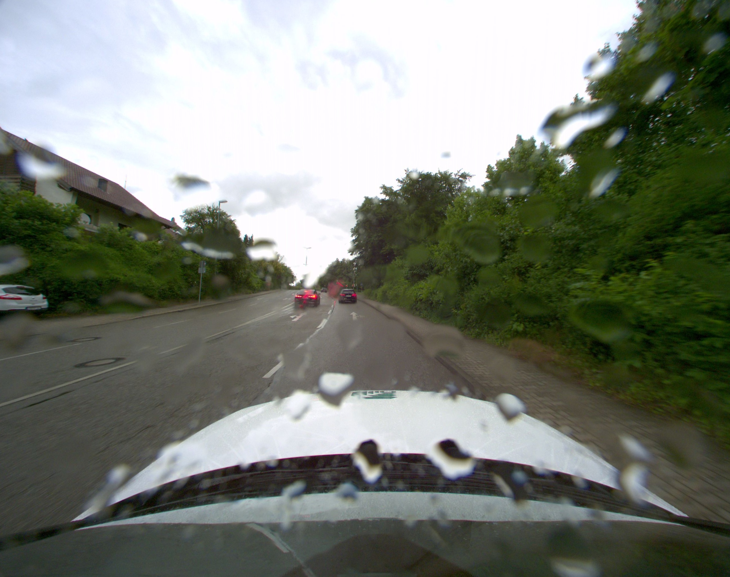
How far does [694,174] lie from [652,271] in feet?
4.95

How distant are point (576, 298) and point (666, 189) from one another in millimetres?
1962

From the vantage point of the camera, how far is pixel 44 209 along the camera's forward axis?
1435 cm

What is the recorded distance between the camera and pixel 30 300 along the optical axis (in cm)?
1168

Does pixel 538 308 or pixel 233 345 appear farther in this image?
pixel 233 345

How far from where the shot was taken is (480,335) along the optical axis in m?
7.77

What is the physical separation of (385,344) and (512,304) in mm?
3334

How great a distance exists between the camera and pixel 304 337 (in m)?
8.49

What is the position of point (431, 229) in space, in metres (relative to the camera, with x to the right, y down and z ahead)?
(7.13, -6.66, 31.95)

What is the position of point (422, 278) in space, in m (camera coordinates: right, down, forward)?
(3.06, -0.48, 15.92)

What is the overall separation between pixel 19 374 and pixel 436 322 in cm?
1113

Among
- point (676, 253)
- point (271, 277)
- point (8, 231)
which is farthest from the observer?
point (271, 277)

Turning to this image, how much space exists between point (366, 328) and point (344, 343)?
2.80 metres

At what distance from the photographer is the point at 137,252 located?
64.4 ft

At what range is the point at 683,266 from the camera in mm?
3343

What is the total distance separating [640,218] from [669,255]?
2.66 ft

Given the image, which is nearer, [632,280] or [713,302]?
[713,302]

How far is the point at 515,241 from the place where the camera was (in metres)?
8.46

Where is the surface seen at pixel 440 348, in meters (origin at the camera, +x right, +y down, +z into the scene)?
(1.63, 1.43, 6.39)

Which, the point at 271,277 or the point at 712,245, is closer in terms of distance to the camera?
the point at 712,245

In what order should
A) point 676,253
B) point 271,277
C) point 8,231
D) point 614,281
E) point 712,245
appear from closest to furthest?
1. point 712,245
2. point 676,253
3. point 614,281
4. point 8,231
5. point 271,277

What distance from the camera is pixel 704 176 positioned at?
3.94m

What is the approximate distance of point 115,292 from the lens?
585 inches
